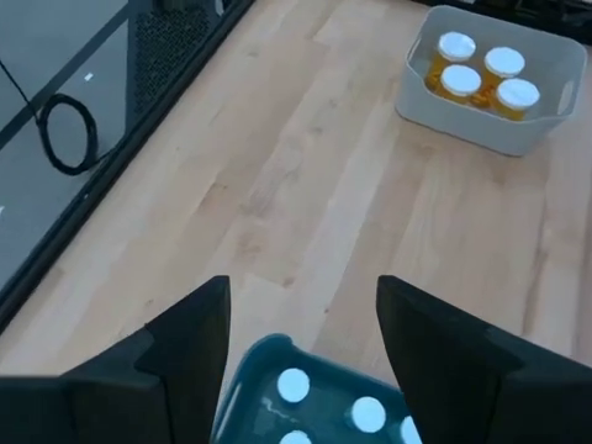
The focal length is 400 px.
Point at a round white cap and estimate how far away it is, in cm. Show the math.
Location: (292, 381)
Edge pixels: (293, 368), (293, 402)
Span in the image = 402 - 368 = 34 px
Actual span: about 2.7 cm
Distance from the camera = focal length * actual span / span in the image = 400 * 2.7 / 34 = 31.8 cm
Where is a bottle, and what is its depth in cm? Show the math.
Location: (517, 91)
Edge pixels: (500, 114), (528, 81)
Span in the image = sqrt((528 - 500)^2 + (114 - 81)^2) = 43 px
Actual span: about 5.3 cm
Distance from the camera = focal length * actual span / span in the image = 400 * 5.3 / 43 = 49.3 cm
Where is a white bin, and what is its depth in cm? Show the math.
Location: (555, 56)
Edge pixels: (407, 61), (573, 106)
Span in the image = sqrt((573 - 407)^2 + (106 - 61)^2) = 172 px
Actual span: about 19.8 cm
Distance from the camera = focal length * actual span / span in the image = 400 * 19.8 / 172 = 46.0 cm
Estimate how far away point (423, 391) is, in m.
0.08
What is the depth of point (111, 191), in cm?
48.9
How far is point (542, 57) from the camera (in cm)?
50.6
